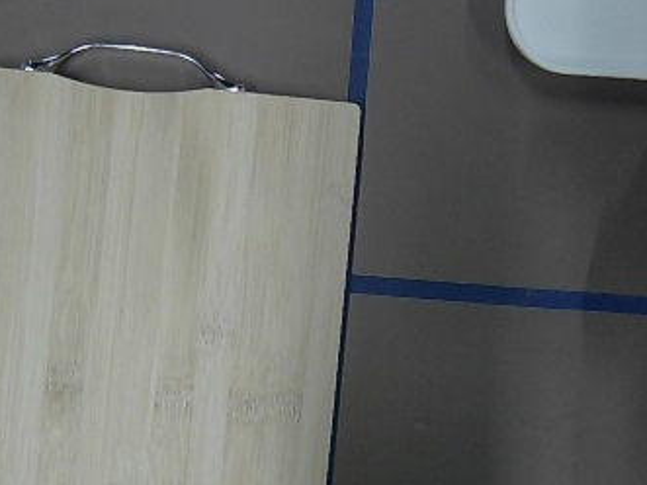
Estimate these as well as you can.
(1) I want to know how far the spot at pixel (x=479, y=184) is from the camera.
Solution: 486 millimeters
(2) i need the depth for the spot at pixel (x=423, y=464)
Solution: 488 millimeters
(3) What distance is the spot at pixel (x=595, y=155) from the camera at?
Solution: 488 millimeters
(4) From the spot at pixel (x=630, y=323), how far is the spot at pixel (x=247, y=253)?
Solution: 209 millimeters
(5) Give the depth of the spot at pixel (x=630, y=323) relative to the camera.
Solution: 489 millimeters
(6) Let me know whether the spot at pixel (x=151, y=354) is farther from the camera than 200 millimeters.
Solution: yes
